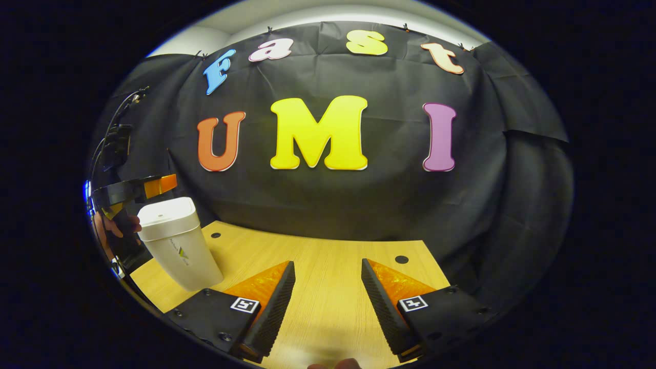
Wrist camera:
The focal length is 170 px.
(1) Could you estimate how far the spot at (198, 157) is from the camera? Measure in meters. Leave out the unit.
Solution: 0.598
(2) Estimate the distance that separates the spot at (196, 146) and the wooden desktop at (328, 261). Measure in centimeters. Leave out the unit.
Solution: 85.3
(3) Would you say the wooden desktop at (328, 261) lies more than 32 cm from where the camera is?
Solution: yes
